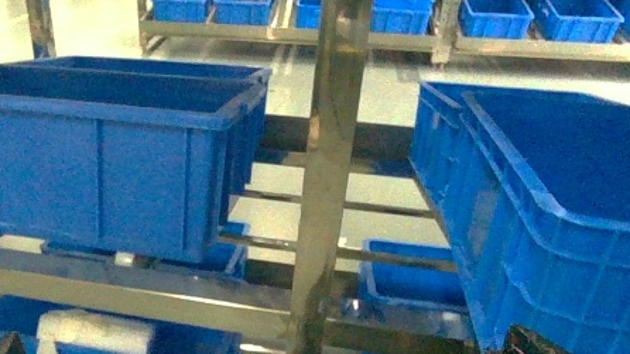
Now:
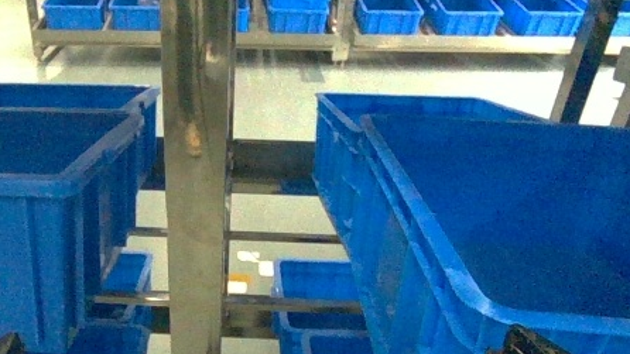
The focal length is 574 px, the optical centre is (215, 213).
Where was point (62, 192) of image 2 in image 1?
[215, 126]
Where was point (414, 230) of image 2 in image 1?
[507, 174]
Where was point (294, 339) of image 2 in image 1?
[380, 305]
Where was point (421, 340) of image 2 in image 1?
[506, 258]
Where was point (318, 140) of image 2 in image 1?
[417, 124]
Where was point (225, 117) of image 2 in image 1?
[364, 60]
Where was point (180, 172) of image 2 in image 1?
[323, 103]
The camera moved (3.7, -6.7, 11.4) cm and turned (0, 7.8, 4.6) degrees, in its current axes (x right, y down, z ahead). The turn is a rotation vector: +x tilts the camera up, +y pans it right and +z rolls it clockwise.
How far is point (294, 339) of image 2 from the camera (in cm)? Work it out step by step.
Same point in image 1: (380, 305)
Lens distortion: small
Without the rotation = (380, 305) rotated by (0, -7.8, -4.6) degrees = (305, 292)
Parallax in y = 292 - 339 = -47 px
Pixels from centre = 292 - 213 = 79 px
Depth = (focal length * move down - pixels from centre * move ahead) / parallax = (574 * (-6.7) - 79 * 11.4) / (-47) = (-3845.8 - 900.6) / (-47) = -4746.4 / (-47) = 101.0 cm
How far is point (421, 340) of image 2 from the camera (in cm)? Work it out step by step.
Same point in image 1: (506, 258)
Lens distortion: small
Without the rotation = (506, 258) rotated by (0, -7.8, -4.6) degrees = (416, 236)
Parallax in y = 236 - 340 = -104 px
Pixels from centre = 236 - 213 = 23 px
Depth = (focal length * move down - pixels from centre * move ahead) / parallax = (574 * (-6.7) - 23 * 11.4) / (-104) = (-3845.8 - 262.2) / (-104) = -4108 / (-104) = 39.5 cm
